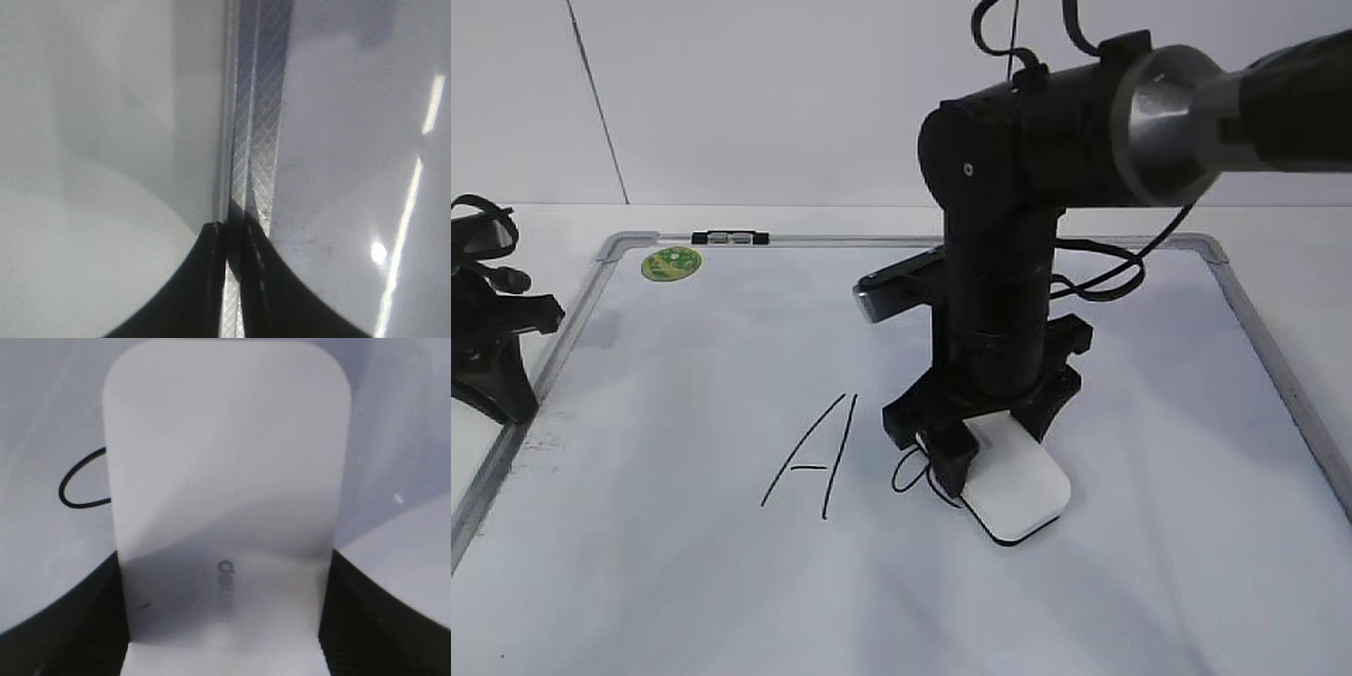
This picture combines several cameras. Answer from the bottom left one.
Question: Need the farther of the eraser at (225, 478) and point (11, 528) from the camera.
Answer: point (11, 528)

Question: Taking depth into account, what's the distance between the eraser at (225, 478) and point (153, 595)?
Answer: 0.041m

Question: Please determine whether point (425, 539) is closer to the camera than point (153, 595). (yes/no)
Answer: no

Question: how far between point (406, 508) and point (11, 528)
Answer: 0.156m

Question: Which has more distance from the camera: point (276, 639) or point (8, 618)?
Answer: point (8, 618)

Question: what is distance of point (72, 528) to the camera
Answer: 0.140m

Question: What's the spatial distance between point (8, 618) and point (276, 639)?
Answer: 0.127m

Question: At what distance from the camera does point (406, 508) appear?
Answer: 0.134m

